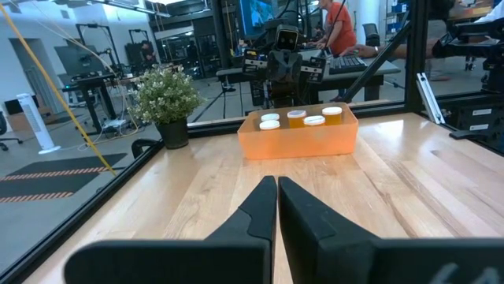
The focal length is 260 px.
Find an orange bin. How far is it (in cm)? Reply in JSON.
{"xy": [284, 142], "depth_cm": 53.5}
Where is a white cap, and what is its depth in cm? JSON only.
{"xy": [270, 125], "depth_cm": 56.8}
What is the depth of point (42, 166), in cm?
323.6
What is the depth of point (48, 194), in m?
2.465
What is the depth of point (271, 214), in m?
0.072
